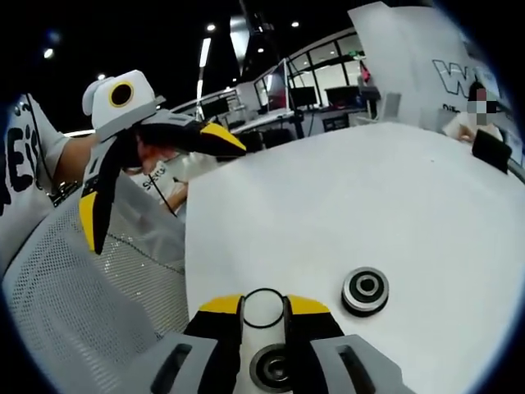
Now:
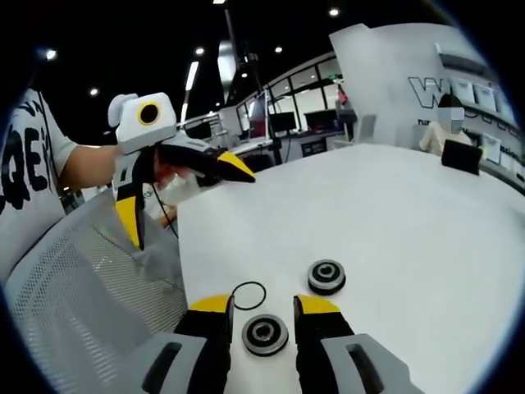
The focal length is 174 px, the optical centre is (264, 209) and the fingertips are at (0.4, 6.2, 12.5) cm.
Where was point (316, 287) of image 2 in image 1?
[351, 307]
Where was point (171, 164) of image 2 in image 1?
[154, 145]
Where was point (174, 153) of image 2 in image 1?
[156, 133]
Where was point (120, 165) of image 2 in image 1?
[94, 154]
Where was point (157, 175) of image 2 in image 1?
[141, 158]
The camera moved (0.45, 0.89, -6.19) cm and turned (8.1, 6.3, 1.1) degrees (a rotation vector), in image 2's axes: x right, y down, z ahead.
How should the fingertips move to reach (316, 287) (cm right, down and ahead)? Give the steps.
Match in image 1: (351, 307)
Lens distortion: too large to triangulate
Depth by eye: about 16.5 cm
Right of the camera: about 5.5 cm
Down from the camera: about 8.3 cm
From the fingertips = (right, down, depth) - fingertips = (5.5, 8.3, 16.5) - (0.4, 6.2, 12.5) = (5.1, 2.1, 4.0) cm
Would closing now pinch that exact spot? no
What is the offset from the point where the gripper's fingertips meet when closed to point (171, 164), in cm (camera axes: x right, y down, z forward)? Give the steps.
Match in image 1: (154, 145)
Lens distortion: too large to triangulate
Depth by eye: about 19.9 cm
Right of the camera: about -12.2 cm
Down from the camera: about -5.9 cm
From the fingertips = (right, down, depth) - fingertips = (-12.2, -5.9, 19.9) - (0.4, 6.2, 12.5) = (-12.6, -12.1, 7.4) cm
Would closing now pinch that exact spot? no
